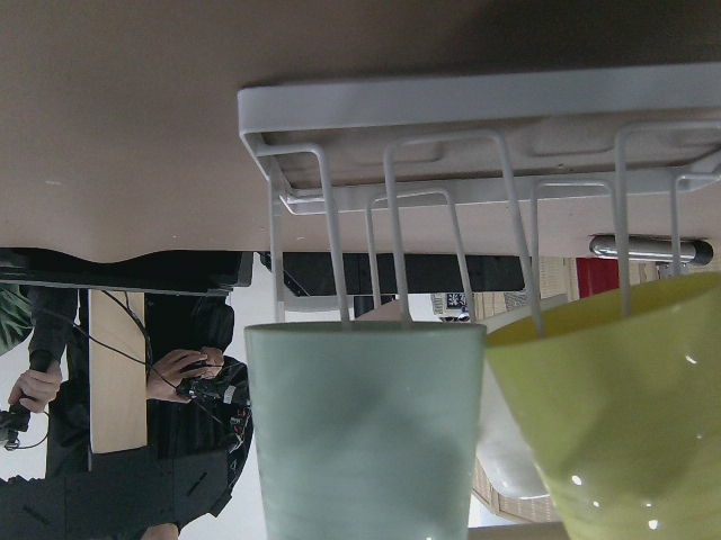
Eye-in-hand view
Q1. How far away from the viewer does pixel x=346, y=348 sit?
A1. approximately 13.0 cm

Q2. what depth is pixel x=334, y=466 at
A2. approximately 13.2 cm

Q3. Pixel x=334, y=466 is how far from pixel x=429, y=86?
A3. approximately 11.6 cm

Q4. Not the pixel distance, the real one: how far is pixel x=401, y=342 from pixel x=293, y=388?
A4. approximately 3.1 cm

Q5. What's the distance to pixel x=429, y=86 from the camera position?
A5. approximately 16.4 cm

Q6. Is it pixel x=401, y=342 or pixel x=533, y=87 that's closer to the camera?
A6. pixel x=401, y=342

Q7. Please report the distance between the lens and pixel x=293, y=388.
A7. approximately 13.5 cm

